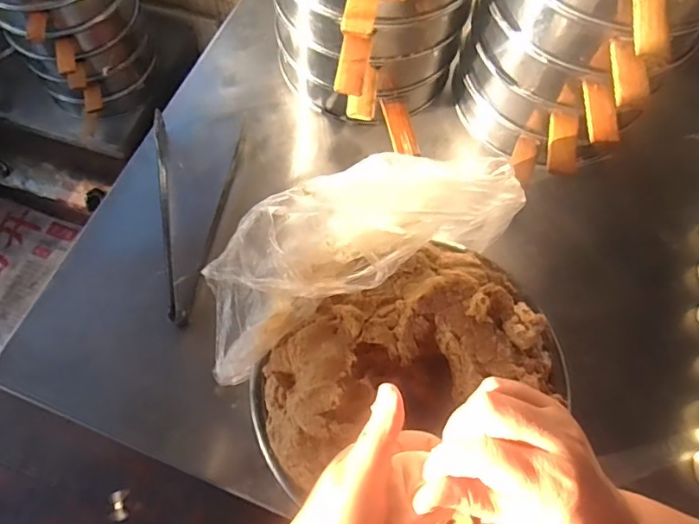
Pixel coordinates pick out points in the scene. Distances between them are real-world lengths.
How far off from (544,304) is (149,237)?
0.498 metres

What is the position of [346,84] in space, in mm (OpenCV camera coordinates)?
(-3, -180, 555)

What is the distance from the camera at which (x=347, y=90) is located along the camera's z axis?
555 mm

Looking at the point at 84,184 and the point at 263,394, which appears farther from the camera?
the point at 84,184

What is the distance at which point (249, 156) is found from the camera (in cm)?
71.9

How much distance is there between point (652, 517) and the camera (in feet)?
0.986

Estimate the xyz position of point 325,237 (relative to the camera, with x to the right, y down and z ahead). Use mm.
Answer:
(-22, -22, 500)

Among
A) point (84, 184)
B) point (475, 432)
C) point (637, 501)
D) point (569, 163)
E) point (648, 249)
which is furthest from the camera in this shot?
point (84, 184)

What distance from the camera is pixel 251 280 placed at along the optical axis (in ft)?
1.513

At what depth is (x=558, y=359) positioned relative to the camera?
508 millimetres

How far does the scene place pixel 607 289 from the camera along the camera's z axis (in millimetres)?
651

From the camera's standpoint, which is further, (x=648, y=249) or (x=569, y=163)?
(x=648, y=249)

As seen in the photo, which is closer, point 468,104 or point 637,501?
point 637,501

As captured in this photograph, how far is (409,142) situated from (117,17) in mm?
674

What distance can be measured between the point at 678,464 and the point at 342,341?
39.1cm

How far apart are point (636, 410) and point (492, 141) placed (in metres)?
0.364

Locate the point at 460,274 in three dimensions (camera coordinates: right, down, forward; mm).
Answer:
(103, 12, 504)

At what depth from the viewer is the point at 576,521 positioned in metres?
0.266

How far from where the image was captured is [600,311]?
635mm

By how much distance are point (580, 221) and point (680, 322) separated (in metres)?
0.165

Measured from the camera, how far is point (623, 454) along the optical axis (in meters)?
0.572

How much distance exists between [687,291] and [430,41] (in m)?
0.432

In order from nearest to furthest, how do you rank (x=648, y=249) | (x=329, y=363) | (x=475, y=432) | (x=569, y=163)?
1. (x=475, y=432)
2. (x=329, y=363)
3. (x=569, y=163)
4. (x=648, y=249)
